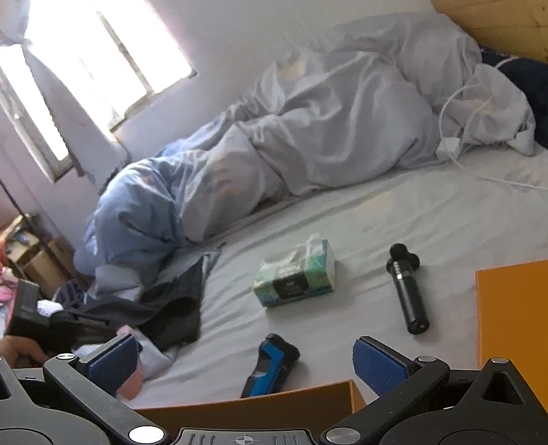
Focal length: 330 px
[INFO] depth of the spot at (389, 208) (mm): 646
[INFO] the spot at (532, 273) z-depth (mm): 288
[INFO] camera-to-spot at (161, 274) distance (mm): 919
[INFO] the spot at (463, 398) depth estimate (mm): 61
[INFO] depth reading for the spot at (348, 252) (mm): 593
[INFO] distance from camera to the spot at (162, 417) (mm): 304
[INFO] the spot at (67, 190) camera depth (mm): 1411
